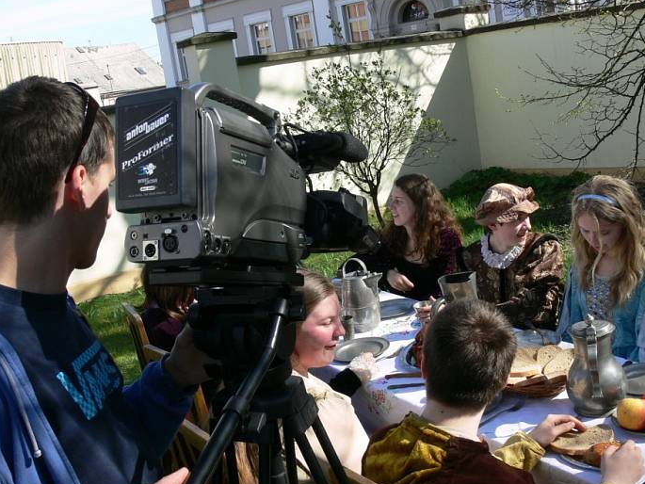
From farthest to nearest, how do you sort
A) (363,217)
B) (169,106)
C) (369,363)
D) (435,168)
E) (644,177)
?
(435,168) → (644,177) → (369,363) → (363,217) → (169,106)

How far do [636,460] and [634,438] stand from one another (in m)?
0.22

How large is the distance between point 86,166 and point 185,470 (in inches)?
20.1

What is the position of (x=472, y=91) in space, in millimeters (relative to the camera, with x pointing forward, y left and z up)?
(10407, -2182, 2188)

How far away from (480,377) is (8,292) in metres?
1.20

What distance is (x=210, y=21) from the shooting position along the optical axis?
26.4m

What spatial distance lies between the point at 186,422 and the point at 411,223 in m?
2.50

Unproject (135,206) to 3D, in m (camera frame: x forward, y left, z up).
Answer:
(1.06, 0.28, 0.05)

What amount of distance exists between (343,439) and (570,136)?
7.91 m

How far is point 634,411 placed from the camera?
2006 millimetres

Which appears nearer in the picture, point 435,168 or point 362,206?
point 362,206

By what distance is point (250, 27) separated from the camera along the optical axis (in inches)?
994

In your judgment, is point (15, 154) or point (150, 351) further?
point (150, 351)

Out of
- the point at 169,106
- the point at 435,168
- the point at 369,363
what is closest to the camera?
the point at 169,106

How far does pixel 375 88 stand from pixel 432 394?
22.3 feet

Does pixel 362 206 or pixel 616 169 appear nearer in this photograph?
pixel 362 206

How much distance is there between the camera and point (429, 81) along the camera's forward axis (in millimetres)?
10023

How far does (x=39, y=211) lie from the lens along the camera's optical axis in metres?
1.10

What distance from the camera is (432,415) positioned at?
1.87 metres

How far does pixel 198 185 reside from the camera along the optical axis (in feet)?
3.42

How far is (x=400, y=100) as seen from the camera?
349 inches

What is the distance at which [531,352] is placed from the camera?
2.62 m

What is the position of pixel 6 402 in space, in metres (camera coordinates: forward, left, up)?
(1.02, 0.45, -0.23)
